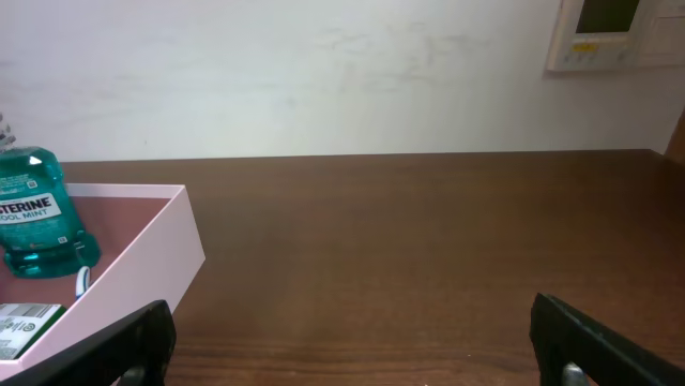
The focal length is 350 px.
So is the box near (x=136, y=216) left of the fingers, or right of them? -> Left, judging by the image.
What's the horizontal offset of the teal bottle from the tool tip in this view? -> Probably 29.2 centimetres to the left.
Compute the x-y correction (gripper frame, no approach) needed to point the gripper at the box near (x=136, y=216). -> Move 21.4 centimetres to the left and 10.2 centimetres down.
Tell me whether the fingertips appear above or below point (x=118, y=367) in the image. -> The fingertips appear above point (x=118, y=367) in the image.
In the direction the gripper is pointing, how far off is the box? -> Approx. 24.4 centimetres.
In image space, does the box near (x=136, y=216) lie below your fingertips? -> No.
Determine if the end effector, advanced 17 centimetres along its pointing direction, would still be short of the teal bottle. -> Yes.
